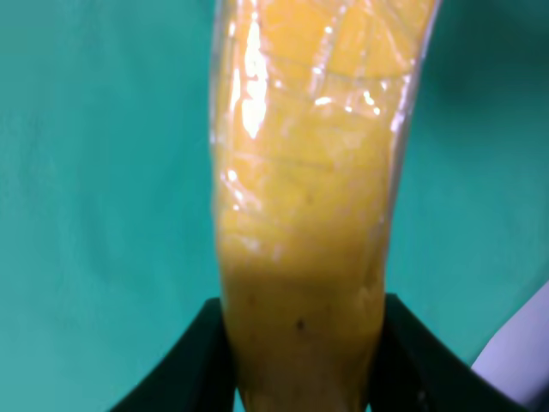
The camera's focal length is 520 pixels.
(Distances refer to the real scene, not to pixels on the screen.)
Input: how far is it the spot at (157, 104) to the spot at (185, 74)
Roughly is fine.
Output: Approximately 2 cm.
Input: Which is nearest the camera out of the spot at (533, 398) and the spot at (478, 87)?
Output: The spot at (478, 87).
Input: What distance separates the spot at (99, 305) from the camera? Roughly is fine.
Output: Approximately 32 cm.
